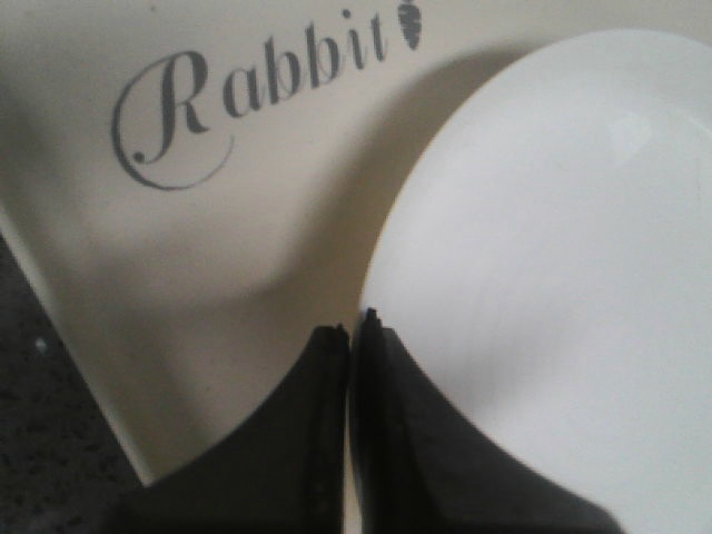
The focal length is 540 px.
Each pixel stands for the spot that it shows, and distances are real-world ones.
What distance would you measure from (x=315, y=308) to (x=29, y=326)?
6.7 centimetres

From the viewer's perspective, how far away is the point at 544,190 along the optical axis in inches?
6.99

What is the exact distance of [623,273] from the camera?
191mm

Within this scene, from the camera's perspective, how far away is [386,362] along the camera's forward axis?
0.107 meters

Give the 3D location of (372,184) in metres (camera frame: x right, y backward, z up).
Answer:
(0.004, -0.157, 0.017)

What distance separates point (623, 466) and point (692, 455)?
0.031 meters

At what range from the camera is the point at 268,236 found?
0.144m

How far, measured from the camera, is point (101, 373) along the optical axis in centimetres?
12.8

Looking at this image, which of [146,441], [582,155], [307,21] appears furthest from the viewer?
[582,155]

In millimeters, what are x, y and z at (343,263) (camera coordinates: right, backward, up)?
(-4, -151, -6)

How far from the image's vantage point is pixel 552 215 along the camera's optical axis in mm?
180

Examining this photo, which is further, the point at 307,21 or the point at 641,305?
the point at 641,305

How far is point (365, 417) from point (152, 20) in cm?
11.1

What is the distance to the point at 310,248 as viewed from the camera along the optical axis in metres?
0.148

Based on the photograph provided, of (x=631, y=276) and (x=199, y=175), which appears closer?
(x=199, y=175)

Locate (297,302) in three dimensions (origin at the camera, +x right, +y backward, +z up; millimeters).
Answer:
(-16, -145, -16)

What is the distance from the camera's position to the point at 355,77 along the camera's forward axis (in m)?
0.158

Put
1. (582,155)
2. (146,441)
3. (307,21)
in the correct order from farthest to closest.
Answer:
(582,155) > (307,21) > (146,441)

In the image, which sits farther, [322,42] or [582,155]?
[582,155]

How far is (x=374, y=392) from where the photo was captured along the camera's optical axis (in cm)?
10.5

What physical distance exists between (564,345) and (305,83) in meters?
0.118
